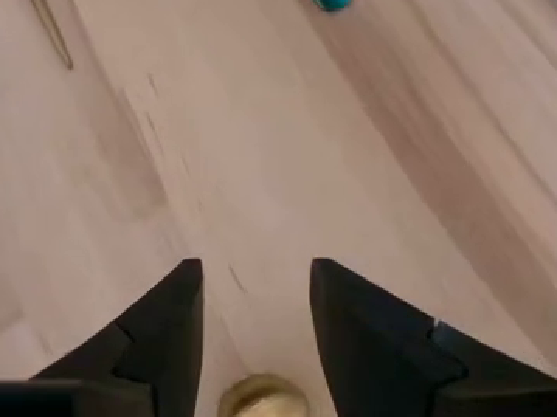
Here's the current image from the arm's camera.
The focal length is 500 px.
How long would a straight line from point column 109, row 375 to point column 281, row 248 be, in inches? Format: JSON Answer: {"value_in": 7.6}
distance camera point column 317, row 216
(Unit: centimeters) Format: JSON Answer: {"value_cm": 25.0}
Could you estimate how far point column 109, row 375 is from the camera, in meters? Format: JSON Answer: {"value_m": 0.057}
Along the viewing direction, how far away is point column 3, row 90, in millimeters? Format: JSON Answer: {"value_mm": 274}
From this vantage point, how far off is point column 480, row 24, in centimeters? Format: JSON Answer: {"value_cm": 27.0}
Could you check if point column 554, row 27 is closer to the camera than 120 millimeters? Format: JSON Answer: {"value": false}
